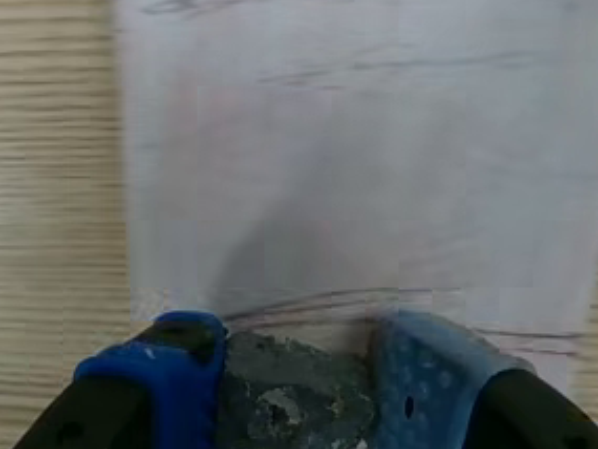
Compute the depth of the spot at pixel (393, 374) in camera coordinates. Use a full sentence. Measured from the camera, the spot at pixel (393, 374) is 12.3 centimetres away.
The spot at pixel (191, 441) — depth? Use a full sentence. The camera sees the spot at pixel (191, 441) at a depth of 11.9 centimetres.
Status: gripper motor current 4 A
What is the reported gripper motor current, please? The reported gripper motor current is 4 A.
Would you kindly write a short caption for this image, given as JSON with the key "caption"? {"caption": "A gripper holding a rough dark lump over a pale marked surface"}
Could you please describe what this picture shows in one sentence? A gripper with blue fingertips holds a rough, dark grey lump over a whitish sheet or plate with dark streaks, which lies on a light wood-grain surface.
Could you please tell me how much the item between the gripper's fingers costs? Can't tell from the photo.
